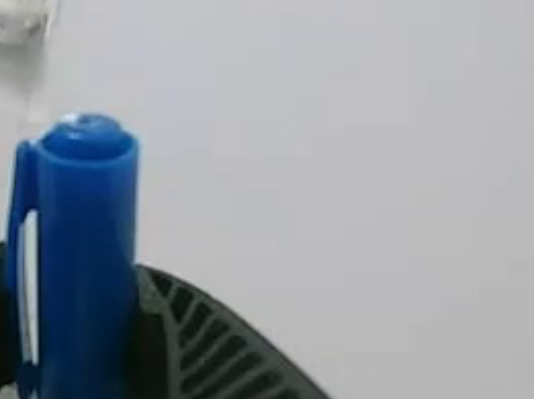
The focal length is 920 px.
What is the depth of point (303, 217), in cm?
56.7
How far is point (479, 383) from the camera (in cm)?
49.5
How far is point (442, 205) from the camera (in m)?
0.513
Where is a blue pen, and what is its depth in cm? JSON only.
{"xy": [76, 176], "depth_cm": 10.9}
